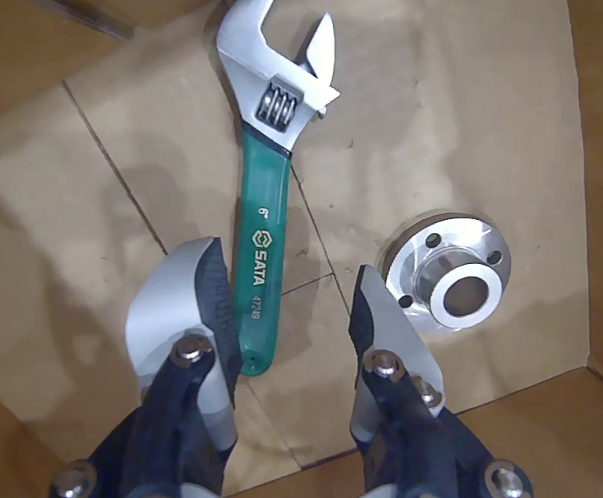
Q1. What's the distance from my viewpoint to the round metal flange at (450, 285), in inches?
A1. The depth is 5.9 in.

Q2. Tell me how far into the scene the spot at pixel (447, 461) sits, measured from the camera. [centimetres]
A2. Roughly 7.0 cm from the viewpoint.

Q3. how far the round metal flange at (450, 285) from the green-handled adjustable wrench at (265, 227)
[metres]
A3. 0.078 m

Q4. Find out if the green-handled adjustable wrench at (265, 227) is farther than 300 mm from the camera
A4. nope

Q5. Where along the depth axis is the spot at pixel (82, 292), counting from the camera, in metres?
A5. The depth is 0.159 m.

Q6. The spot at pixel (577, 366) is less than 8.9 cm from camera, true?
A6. nope

